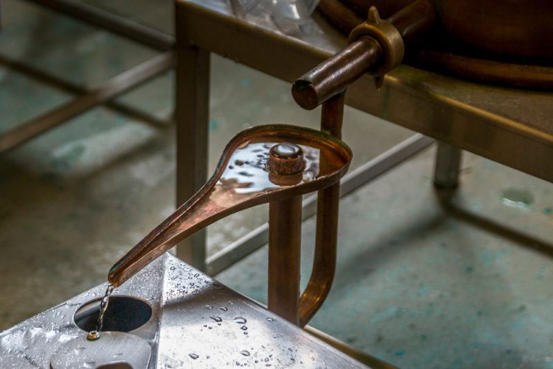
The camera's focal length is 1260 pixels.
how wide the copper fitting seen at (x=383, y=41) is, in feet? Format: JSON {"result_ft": 0.2}
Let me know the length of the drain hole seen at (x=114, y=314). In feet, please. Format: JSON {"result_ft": 0.3}
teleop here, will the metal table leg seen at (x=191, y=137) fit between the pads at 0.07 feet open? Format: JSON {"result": false}
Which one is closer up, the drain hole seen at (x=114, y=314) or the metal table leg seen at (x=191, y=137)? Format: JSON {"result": "drain hole"}
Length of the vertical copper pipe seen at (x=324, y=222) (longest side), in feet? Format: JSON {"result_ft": 1.0}
